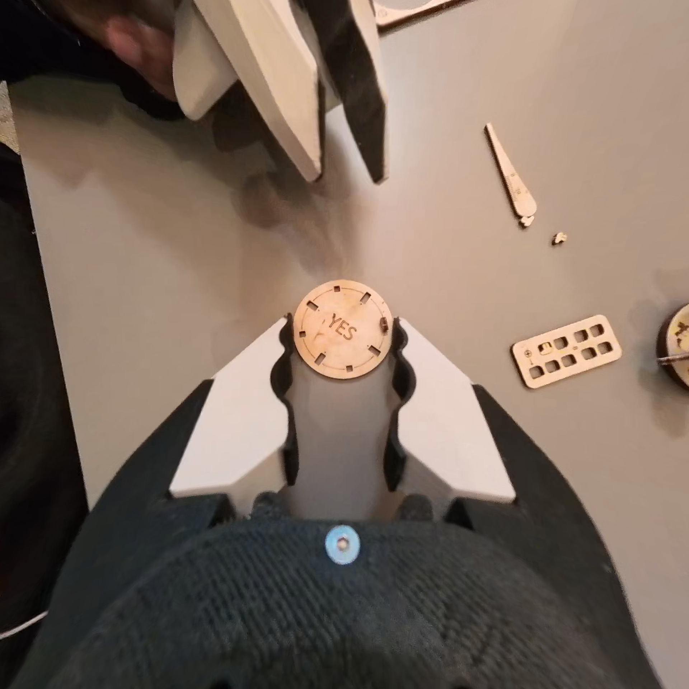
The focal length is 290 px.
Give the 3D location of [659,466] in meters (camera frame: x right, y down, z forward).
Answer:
(0.160, 0.062, 0.147)

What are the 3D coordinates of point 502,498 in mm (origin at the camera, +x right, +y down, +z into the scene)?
(33, 33, 61)

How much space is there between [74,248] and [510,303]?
0.241 m

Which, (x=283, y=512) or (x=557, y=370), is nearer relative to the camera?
(x=283, y=512)

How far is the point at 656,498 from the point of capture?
0.476 ft

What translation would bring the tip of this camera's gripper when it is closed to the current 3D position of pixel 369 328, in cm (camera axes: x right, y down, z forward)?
(1.3, 0.6, 0.1)

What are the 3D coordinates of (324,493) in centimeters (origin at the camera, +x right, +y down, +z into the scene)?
(-1.0, 7.5, 14.5)

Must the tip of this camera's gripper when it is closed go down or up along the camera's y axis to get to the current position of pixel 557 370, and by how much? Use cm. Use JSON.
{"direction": "down", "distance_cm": 2.8}

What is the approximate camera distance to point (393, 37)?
17.6 centimetres

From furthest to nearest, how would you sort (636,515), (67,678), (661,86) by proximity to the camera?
(661,86) > (636,515) > (67,678)

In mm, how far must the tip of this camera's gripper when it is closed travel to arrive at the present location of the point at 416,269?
48

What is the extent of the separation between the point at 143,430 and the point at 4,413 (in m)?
0.069

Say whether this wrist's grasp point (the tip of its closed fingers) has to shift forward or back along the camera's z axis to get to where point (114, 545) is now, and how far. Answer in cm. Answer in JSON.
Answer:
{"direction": "back", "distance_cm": 10.0}

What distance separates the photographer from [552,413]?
150 mm

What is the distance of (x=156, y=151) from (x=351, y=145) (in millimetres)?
112

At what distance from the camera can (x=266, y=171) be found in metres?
0.166

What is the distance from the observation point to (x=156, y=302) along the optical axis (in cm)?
15.6

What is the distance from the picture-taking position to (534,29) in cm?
17.7

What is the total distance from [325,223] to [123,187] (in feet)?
0.381

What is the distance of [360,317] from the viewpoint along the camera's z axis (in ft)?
0.505

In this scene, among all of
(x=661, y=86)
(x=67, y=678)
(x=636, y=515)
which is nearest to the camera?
(x=67, y=678)

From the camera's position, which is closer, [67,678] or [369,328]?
[67,678]

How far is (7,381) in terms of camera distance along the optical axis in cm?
14.9

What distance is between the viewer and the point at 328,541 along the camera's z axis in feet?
0.166

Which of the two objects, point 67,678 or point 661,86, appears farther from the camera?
point 661,86

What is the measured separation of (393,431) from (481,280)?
0.117 m

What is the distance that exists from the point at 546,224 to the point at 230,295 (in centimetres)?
18.1
